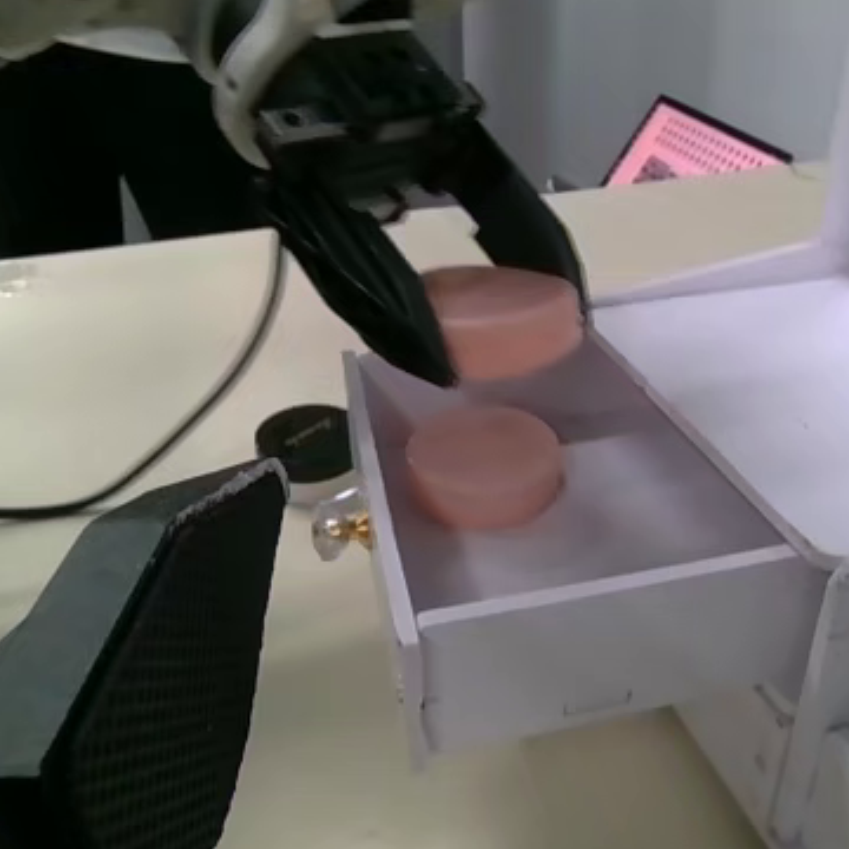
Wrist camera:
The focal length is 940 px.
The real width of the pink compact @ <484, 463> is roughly 48 mm.
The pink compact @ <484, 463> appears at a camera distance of 295 mm.
